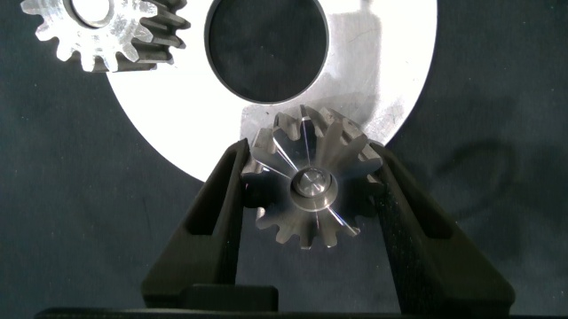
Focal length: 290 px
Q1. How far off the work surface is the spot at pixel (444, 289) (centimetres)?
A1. ~8.4 cm.

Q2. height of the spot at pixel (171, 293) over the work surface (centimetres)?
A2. ~8.5 cm.

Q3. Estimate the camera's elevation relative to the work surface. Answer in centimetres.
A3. ~13.6 cm.

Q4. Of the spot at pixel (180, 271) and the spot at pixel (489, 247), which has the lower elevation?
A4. The spot at pixel (489, 247).

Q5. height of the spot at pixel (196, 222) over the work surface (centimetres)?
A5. ~6.3 cm.

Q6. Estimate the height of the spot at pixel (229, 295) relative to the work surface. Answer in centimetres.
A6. ~8.8 cm.

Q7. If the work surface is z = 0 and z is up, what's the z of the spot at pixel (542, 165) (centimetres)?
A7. ~0.0 cm.

